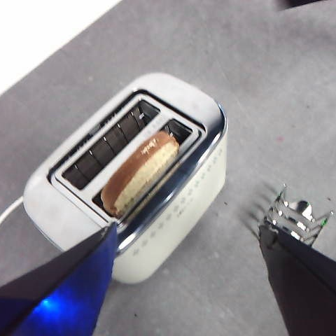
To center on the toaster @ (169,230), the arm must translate left.
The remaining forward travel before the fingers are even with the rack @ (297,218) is 329mm.
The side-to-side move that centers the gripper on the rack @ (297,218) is 170mm right.
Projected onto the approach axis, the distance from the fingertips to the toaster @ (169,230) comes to 237mm.
